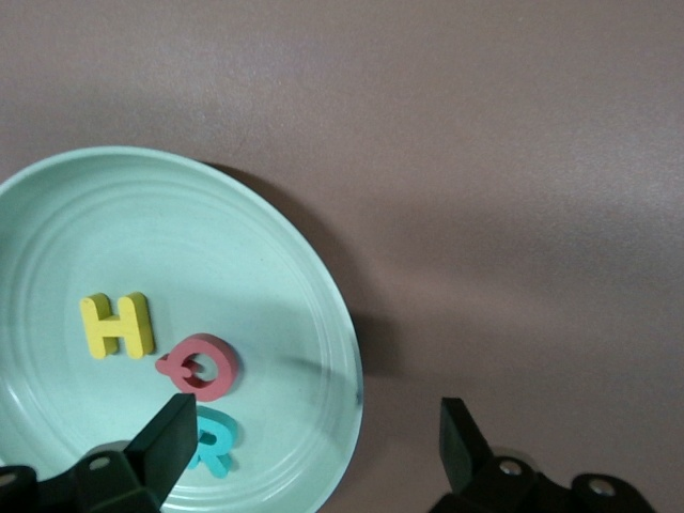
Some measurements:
How far across, left or right, is the mint green plate at pixel (114,221) from the jaws?
0.099 m to the left, approximately.
For the gripper to line up with the mint green plate at pixel (114,221), what vertical move in the gripper's own frame is needed?
Offset is 0.078 m up.
Along the approach vector, what's the offset from the TCP to the mint green plate at pixel (114,221)?
0.037 m from the fingertips.
